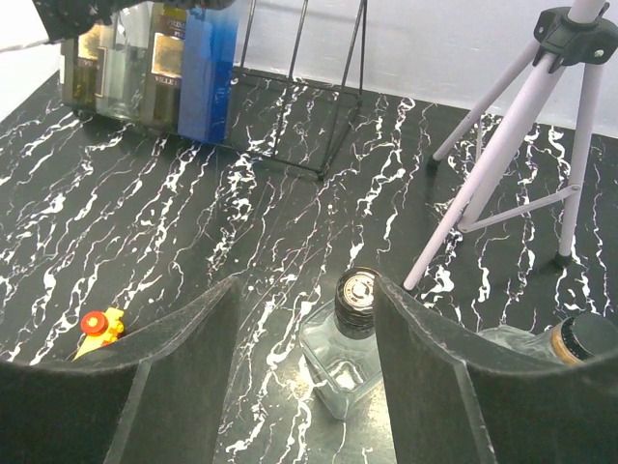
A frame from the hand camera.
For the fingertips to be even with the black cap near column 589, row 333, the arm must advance 0.015 m.
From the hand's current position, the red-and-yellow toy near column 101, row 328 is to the left.
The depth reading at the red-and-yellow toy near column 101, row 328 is 0.430 m.
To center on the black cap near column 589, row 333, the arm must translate right.
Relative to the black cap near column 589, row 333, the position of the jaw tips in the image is higher.
